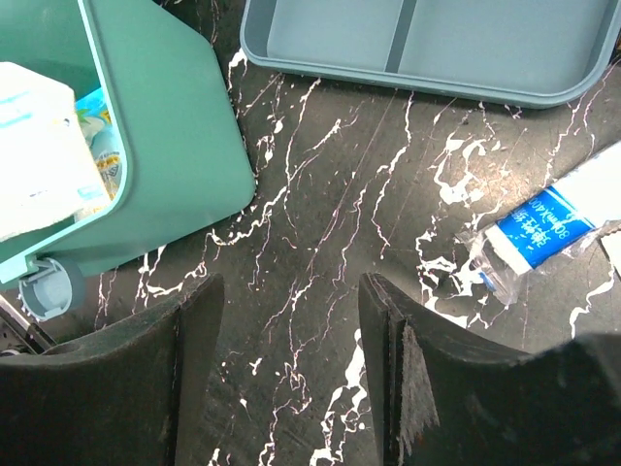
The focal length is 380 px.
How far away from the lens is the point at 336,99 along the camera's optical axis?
0.866ft

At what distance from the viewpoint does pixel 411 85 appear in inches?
8.59

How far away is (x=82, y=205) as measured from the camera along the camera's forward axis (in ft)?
0.881

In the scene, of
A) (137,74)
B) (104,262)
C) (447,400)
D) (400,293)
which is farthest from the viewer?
(104,262)

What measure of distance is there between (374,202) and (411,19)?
0.117 meters

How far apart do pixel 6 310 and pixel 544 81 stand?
0.566m

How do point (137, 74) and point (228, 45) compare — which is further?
point (228, 45)

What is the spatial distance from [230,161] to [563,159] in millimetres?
203

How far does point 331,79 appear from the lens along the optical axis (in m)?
0.263

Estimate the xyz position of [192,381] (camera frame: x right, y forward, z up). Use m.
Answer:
(-0.033, 0.106, -0.040)

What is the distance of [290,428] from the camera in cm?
28.9

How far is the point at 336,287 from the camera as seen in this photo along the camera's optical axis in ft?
0.883

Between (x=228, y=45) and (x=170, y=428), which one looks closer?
(x=170, y=428)

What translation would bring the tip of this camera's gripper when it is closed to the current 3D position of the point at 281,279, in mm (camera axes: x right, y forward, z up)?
(-14, 138, -15)

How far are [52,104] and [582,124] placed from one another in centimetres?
33.0

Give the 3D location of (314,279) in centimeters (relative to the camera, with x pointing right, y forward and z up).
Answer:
(0.3, 27.6, -3.1)

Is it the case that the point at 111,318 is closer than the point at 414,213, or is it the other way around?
the point at 414,213

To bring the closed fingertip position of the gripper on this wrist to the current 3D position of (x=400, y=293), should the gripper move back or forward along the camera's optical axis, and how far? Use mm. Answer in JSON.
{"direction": "back", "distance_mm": 32}

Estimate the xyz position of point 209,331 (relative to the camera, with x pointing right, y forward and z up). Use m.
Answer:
(-0.033, 0.124, -0.031)

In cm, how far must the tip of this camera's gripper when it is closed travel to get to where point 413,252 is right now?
12.2

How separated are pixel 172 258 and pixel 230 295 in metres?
0.067

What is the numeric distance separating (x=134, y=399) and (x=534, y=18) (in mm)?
262

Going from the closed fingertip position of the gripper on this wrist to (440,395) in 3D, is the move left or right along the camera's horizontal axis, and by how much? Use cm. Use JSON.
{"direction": "right", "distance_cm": 3.0}

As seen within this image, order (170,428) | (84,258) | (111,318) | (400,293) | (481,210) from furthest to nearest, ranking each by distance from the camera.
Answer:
(111,318)
(84,258)
(481,210)
(400,293)
(170,428)

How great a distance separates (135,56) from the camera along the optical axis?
20.6 centimetres

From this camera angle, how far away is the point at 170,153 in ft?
0.682

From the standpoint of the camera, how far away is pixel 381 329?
0.354ft
